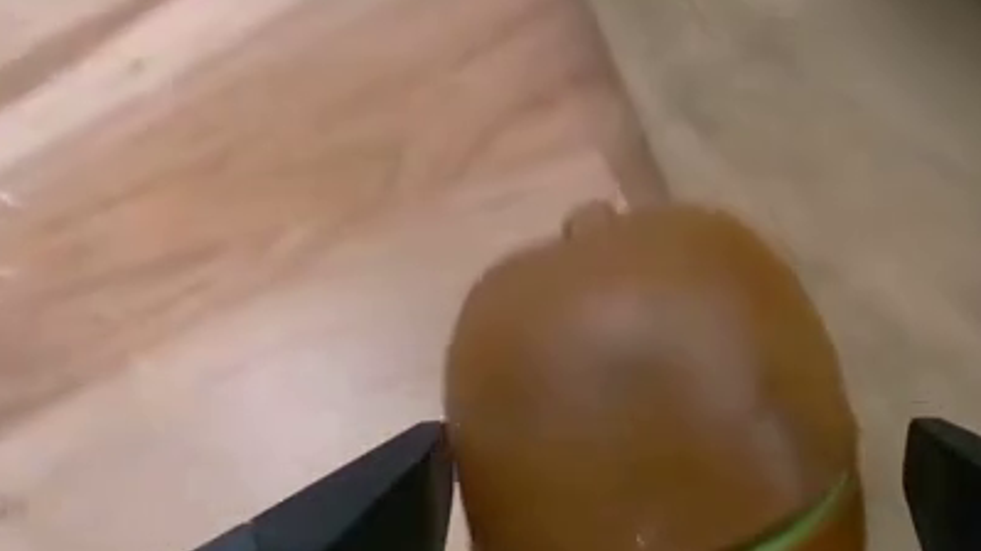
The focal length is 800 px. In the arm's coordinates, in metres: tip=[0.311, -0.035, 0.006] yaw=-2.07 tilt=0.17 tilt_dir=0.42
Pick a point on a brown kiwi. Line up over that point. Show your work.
Brown kiwi: pixel (655, 475)
Going straight down, the gripper lands at: (688, 453)
Gap right in the picture ≈ -0.003 m
Gap up in the picture ≈ 0.006 m, ignoring height (the point only appears below the landing spot because of the viewpoint)
Picture right, in the arm's axes = (cos(yaw), sin(yaw)) = (cos(-2.07), sin(-2.07)) = (-0.479, -0.878)
Picture up, in the arm's axes = (-sin(yaw), cos(yaw)) = (0.878, -0.479)
Move = gap right · picture right + gap up · picture up = -0.003 · (-0.479, -0.878) + 0.006 · (0.878, -0.479) = (0.007, 0.000) m
New position = tip + move = (0.311, -0.035) + (0.007, 0.000) = (0.318, -0.035) m
Length of the move = √(0.007² + 0.000²) = 0.007 m
Already lined up (within 0.02 m)? 0.007 < 0.02, so yes
